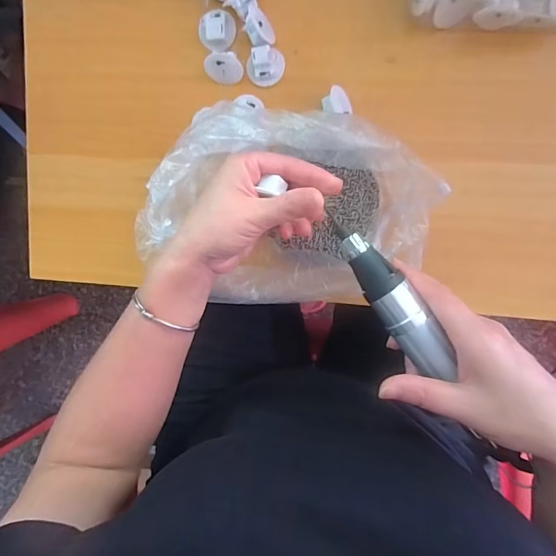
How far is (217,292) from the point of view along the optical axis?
0.349 m

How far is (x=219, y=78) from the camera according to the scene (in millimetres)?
355

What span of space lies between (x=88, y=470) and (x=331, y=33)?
41.6 centimetres

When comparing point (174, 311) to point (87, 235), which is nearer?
point (174, 311)

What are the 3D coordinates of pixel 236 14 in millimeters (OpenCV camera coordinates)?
(-36, -227, 350)

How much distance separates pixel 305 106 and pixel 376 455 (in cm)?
28.8

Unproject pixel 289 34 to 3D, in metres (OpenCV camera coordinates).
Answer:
(0.010, -0.214, 0.358)

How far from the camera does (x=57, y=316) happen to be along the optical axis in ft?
2.963

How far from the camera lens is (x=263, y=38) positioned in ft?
1.103

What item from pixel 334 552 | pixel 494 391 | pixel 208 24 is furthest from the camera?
pixel 208 24

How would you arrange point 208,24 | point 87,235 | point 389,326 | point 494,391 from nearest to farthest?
point 494,391 < point 389,326 < point 208,24 < point 87,235

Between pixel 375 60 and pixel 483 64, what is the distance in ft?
0.294

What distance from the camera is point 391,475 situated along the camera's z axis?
0.235m

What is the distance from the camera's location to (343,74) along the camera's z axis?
36.2 centimetres

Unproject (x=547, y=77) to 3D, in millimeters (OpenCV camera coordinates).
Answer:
(223, -166, 348)

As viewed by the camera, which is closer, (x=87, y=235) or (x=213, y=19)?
(x=213, y=19)

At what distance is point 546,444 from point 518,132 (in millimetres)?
257

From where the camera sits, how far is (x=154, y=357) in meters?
0.309

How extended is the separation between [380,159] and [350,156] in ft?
0.082

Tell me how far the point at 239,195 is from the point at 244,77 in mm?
143

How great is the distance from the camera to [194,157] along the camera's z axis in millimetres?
319

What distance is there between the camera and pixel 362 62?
360 millimetres

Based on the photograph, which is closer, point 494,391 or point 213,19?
point 494,391
